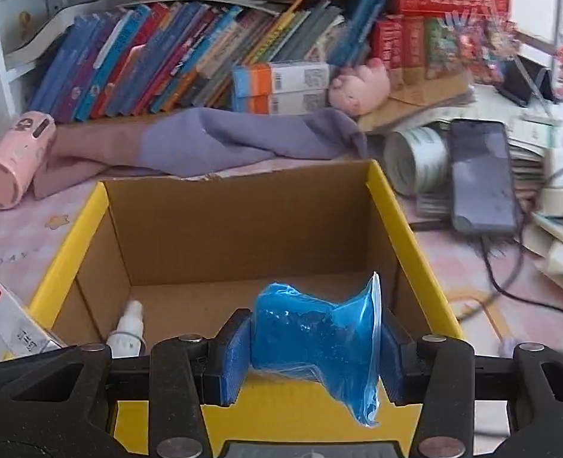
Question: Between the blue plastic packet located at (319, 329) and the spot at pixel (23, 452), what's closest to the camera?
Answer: spot at pixel (23, 452)

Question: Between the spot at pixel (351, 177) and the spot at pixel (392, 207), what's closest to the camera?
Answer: spot at pixel (392, 207)

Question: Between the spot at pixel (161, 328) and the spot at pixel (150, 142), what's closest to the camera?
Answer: spot at pixel (161, 328)

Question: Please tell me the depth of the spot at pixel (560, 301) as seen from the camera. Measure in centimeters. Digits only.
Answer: 36.2

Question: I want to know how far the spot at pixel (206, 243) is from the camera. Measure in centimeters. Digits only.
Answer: 40.1

